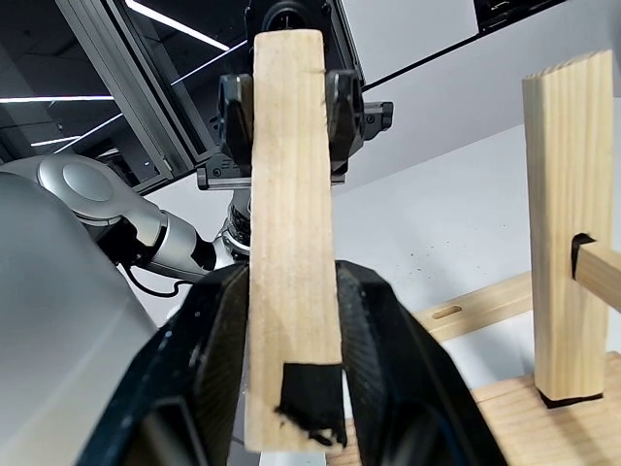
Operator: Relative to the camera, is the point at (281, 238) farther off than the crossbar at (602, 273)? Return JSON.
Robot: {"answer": false}
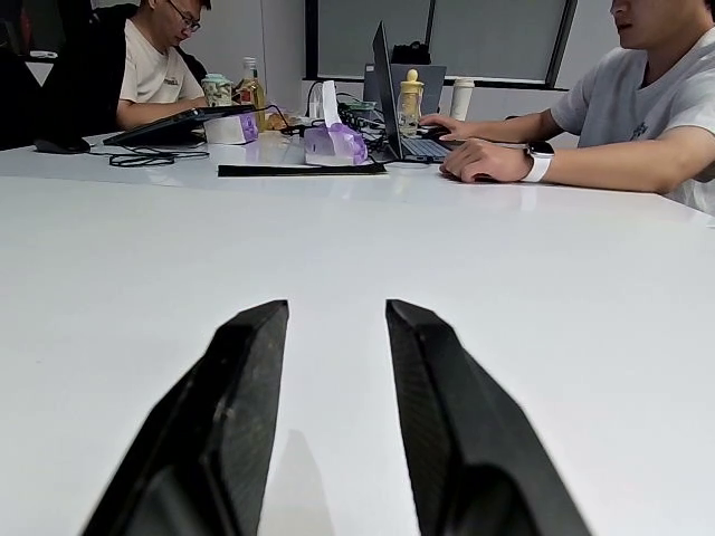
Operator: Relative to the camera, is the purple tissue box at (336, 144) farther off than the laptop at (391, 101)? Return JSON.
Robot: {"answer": false}
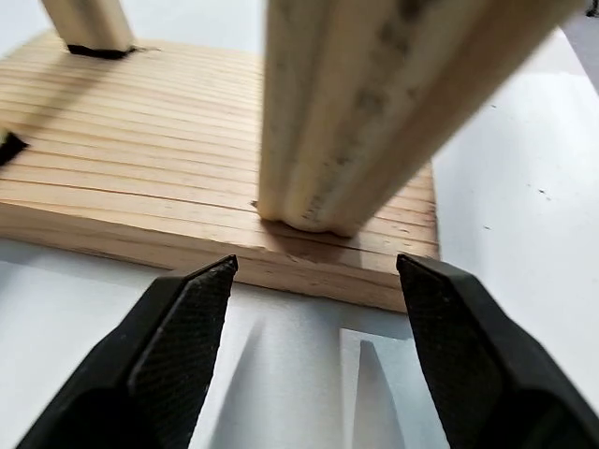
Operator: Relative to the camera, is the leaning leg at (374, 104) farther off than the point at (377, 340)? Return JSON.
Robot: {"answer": false}
